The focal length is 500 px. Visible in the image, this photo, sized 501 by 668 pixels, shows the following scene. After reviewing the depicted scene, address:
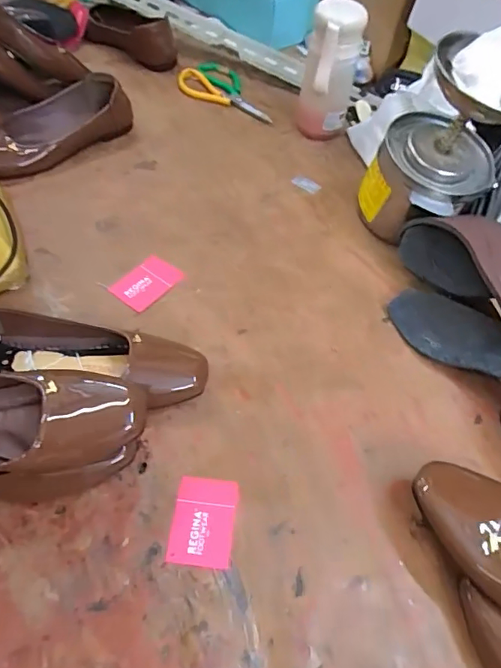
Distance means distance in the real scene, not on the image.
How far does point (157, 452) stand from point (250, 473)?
0.090 metres

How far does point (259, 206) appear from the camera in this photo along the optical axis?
679mm

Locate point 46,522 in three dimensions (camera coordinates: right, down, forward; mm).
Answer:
(-175, 162, 427)

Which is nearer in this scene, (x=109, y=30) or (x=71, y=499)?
(x=71, y=499)

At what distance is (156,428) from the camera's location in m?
0.484

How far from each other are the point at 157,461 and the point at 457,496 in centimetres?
26.6

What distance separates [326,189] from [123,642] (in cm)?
57.8

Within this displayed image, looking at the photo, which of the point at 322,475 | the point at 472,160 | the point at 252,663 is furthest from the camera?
the point at 472,160

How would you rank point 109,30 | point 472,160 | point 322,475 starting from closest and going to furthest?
1. point 322,475
2. point 472,160
3. point 109,30

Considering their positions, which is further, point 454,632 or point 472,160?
point 472,160

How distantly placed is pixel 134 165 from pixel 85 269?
0.213 metres

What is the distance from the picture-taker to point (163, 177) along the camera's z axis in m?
0.711

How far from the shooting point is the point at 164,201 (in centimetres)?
68.2

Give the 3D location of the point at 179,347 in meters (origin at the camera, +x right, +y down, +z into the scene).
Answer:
(-0.073, 0.014, 0.511)

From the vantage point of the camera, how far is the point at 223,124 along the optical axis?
0.794m

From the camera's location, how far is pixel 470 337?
1.762 feet

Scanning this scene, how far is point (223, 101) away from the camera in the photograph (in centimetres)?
81.8

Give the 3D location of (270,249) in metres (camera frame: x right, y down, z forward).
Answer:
(0.025, -0.106, 0.620)

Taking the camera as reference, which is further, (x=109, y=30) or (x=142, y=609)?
(x=109, y=30)

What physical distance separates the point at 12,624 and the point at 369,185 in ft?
1.992

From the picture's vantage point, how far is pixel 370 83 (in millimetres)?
871

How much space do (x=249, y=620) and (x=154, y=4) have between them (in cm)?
96.0

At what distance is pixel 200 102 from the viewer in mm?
826
